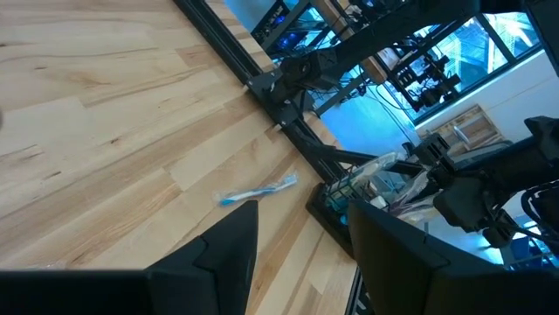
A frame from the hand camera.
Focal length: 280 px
How far the fingers are from the toothbrush (inches)? Return JSON.
Answer:
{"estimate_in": 16.9}
